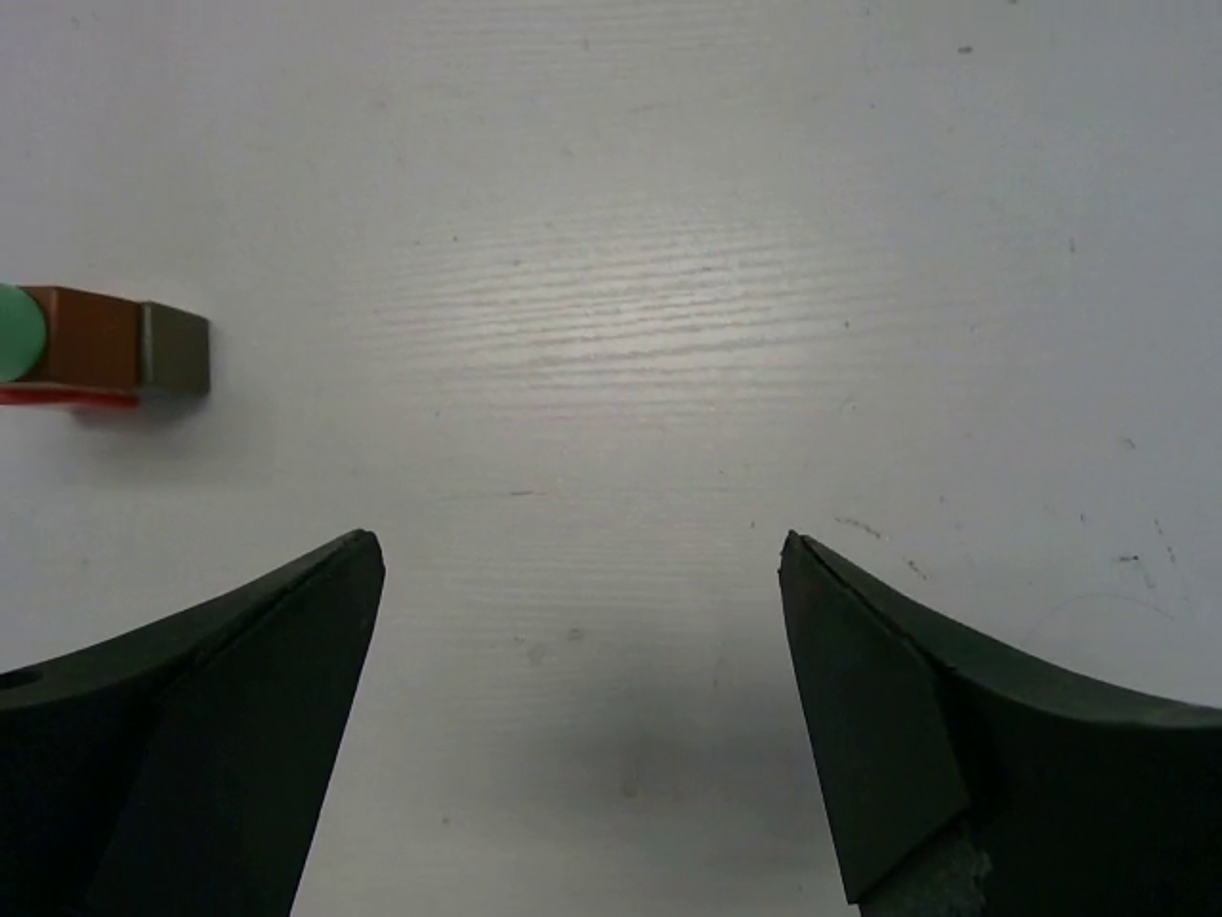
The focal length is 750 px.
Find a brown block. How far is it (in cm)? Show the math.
Location: (90, 352)
Opposite edges: (77, 387), (84, 292)
Size in pixels = sqrt((84 - 77)^2 + (387 - 292)^2) = 95 px
Real size ≈ 3.0 cm
Distance = focal length * real size / size in pixels = 750 * 3.0 / 95 = 23.7 cm
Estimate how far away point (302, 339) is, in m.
0.27
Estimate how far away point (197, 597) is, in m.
0.28
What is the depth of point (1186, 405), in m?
0.23
